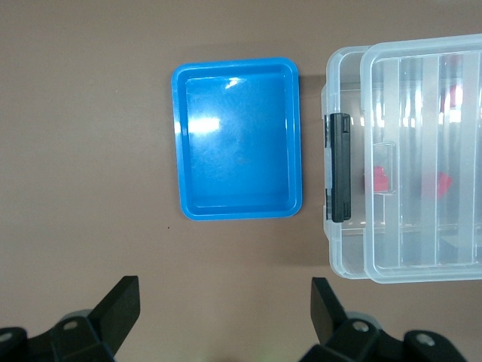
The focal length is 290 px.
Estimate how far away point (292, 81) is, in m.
0.60
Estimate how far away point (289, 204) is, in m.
0.64
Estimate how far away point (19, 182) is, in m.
0.67
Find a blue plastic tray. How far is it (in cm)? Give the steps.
Position in the image: (236, 107)
Edge pixels: (233, 61), (241, 218)
Span in pixels = sqrt((241 - 233)^2 + (218 - 61)^2) = 157 px
True span ≈ 33.0 cm
Distance = focal length * true span / span in pixels = 290 * 33.0 / 157 = 61.0 cm
